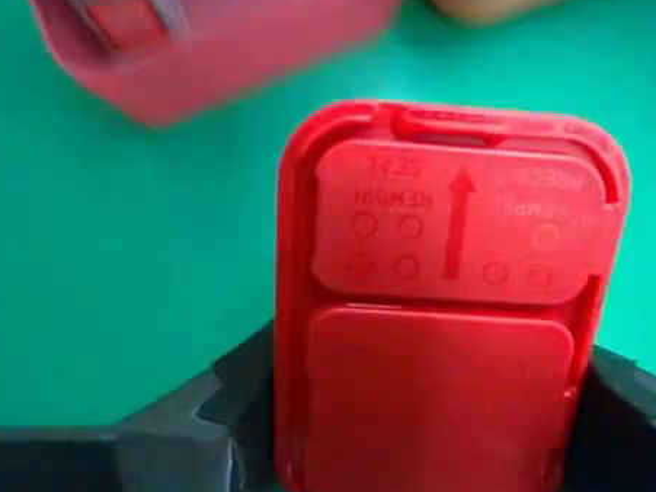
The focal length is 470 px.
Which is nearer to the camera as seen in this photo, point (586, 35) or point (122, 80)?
point (122, 80)

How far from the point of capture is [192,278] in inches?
9.99

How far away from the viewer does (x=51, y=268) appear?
257 millimetres

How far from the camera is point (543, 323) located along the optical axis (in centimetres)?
6.4

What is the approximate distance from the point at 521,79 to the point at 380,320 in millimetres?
256

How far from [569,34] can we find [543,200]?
0.904 feet

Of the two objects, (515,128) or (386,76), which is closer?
(515,128)

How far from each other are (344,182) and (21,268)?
25.5 cm

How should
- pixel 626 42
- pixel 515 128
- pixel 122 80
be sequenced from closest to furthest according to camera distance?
1. pixel 515 128
2. pixel 122 80
3. pixel 626 42

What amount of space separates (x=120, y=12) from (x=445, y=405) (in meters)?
0.23

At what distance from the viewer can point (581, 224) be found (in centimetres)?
6.1

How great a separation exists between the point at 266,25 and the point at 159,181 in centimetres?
10.1

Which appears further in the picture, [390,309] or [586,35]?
[586,35]

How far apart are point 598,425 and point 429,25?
26.8 centimetres

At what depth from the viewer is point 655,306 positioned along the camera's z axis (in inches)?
9.57

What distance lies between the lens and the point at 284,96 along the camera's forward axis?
0.27m

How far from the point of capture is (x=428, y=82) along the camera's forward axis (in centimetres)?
27.3

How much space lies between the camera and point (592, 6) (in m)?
0.28

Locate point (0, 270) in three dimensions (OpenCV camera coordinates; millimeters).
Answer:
(-172, 13, 258)

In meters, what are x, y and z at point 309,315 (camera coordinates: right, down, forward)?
(-0.003, 0.010, 0.070)

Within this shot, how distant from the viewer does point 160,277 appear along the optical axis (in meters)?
0.25

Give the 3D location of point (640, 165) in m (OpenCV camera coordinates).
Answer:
(0.181, -0.047, 0.259)

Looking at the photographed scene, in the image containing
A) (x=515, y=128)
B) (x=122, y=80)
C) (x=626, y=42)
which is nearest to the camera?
(x=515, y=128)
